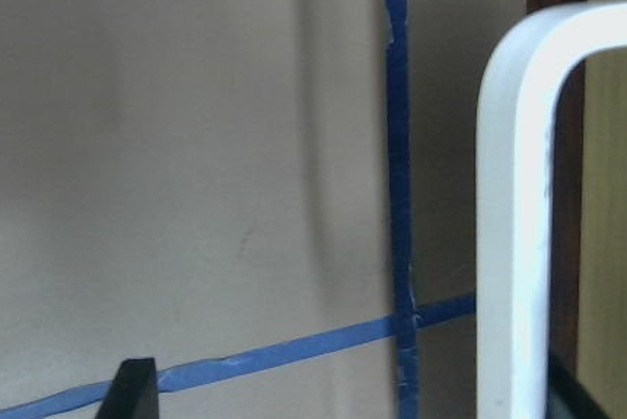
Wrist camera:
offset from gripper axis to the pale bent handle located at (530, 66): Right by 1 inch and up by 3 inches
